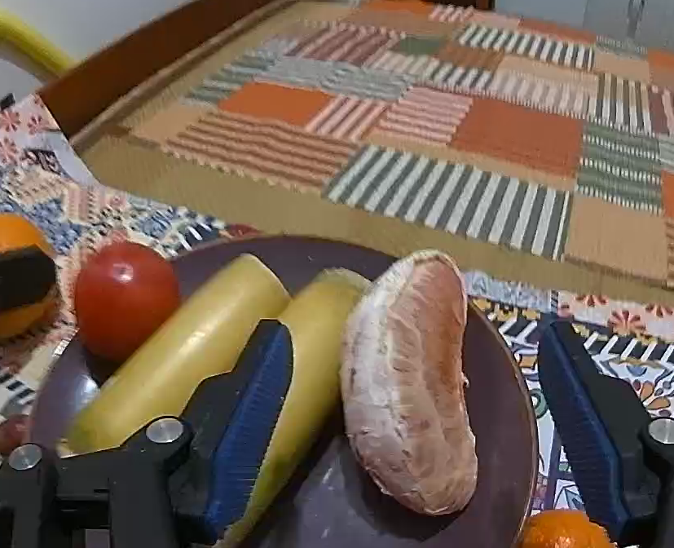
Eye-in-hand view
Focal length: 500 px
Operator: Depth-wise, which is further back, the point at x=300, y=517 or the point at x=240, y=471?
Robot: The point at x=300, y=517
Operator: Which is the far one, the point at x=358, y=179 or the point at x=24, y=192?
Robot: The point at x=358, y=179
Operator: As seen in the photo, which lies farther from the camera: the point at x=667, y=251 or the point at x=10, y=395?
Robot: The point at x=667, y=251
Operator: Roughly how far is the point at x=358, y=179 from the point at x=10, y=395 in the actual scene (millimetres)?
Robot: 486 millimeters
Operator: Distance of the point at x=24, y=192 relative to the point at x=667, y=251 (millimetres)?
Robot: 639 millimeters
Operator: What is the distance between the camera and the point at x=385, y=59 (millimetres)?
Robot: 874 millimeters
